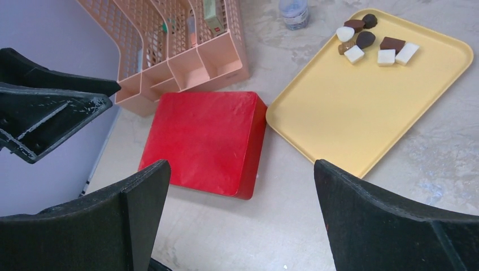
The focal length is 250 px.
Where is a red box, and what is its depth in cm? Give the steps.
Position in the image: (207, 135)
Endpoints: (194, 189), (213, 92)
Span in the image = √((213 − 194)² + (189 − 92)²) = 99 px
Real span ≈ 19.6 cm
Depth = focal length × real span ÷ span in the image = 250 × 19.6 ÷ 99 = 49.5 cm
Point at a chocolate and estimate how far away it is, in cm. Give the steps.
Position in the image: (366, 38)
Endpoints: (358, 46), (371, 32)
Span in the image = √((371 − 358)² + (46 − 32)²) = 19 px
Real span ≈ 3.4 cm
Depth = focal length × real span ÷ span in the image = 250 × 3.4 ÷ 19 = 44.7 cm
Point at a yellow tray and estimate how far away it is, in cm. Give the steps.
Position in the image: (346, 108)
Endpoints: (302, 153), (424, 27)
Span in the image = √((424 − 302)² + (153 − 27)²) = 175 px
Real span ≈ 30.5 cm
Depth = focal length × real span ÷ span in the image = 250 × 30.5 ÷ 175 = 43.6 cm
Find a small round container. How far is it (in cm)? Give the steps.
Position in the image: (293, 14)
Endpoints: (281, 14), (309, 14)
Span in the image = 309 − 281 = 28 px
Real span ≈ 5.8 cm
Depth = focal length × real span ÷ span in the image = 250 × 5.8 ÷ 28 = 51.8 cm
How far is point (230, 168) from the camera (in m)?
0.433
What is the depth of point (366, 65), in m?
0.454
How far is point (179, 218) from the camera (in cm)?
52.3
